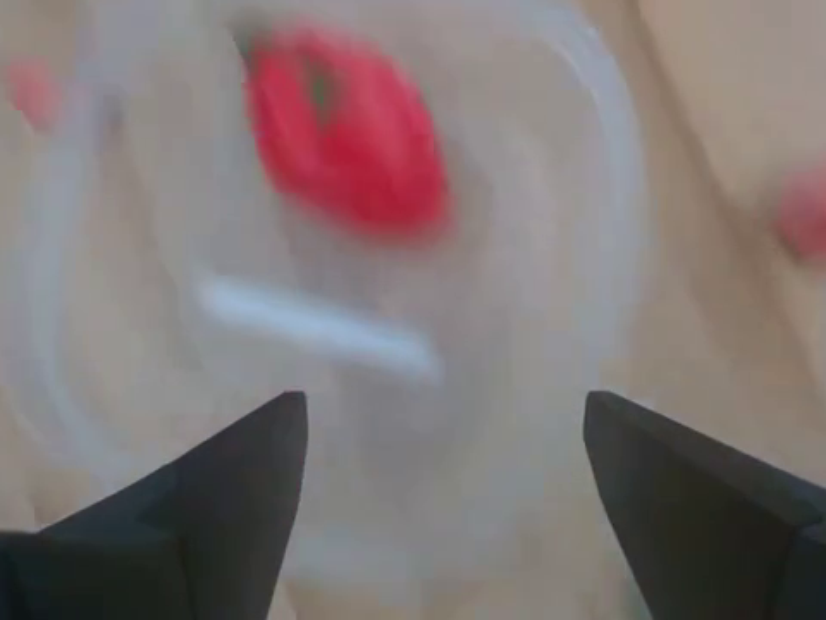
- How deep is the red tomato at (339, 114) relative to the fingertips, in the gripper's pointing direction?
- 7.4cm
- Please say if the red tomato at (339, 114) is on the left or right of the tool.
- Left
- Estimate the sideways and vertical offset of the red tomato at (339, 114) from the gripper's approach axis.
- 2.9cm left, then 5.3cm up
